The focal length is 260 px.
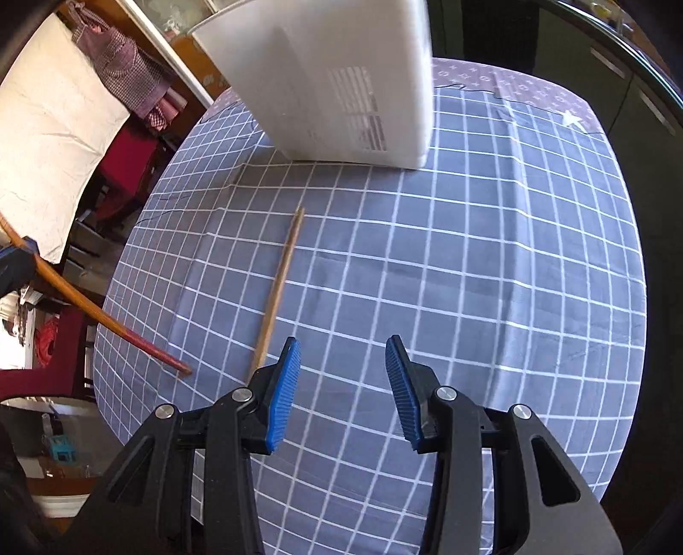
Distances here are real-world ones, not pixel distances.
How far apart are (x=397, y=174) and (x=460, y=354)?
139mm

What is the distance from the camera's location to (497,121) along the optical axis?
18.1 centimetres

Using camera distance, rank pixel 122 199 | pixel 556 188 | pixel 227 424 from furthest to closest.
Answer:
pixel 122 199 > pixel 556 188 > pixel 227 424

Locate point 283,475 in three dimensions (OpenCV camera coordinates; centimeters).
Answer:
(-3.9, 13.5, 14.4)

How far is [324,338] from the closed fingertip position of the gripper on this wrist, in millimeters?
40

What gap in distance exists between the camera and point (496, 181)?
0.166 m

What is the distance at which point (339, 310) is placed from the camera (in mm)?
170

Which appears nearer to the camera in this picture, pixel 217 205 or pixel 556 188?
pixel 556 188

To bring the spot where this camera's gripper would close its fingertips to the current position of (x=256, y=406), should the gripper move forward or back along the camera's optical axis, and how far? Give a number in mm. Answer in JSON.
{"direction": "back", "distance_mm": 53}

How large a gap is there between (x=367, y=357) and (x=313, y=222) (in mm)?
107

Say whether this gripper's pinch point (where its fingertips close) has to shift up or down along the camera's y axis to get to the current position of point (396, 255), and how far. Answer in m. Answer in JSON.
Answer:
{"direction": "up", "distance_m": 0.054}

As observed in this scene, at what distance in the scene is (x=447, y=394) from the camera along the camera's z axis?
75 mm

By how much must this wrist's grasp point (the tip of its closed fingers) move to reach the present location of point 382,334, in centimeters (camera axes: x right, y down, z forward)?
(2.5, -0.4, 2.9)

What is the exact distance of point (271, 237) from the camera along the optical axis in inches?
8.03

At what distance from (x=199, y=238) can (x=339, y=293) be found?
0.158 m

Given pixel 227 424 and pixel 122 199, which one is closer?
pixel 227 424

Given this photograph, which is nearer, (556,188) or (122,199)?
(556,188)

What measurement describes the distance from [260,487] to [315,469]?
5.1 cm

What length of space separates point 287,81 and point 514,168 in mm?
181

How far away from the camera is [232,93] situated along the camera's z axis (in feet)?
1.102

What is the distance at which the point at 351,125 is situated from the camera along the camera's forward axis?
159 millimetres

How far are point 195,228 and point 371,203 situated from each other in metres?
0.180

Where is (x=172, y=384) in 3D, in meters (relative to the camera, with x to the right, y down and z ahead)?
(-0.151, 0.093, 0.190)

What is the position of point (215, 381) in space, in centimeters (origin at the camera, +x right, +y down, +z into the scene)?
(-9.7, 7.8, 18.0)

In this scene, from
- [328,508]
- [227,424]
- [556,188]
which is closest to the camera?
[227,424]

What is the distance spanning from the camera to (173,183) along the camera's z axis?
0.940 feet

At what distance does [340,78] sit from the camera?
0.392ft
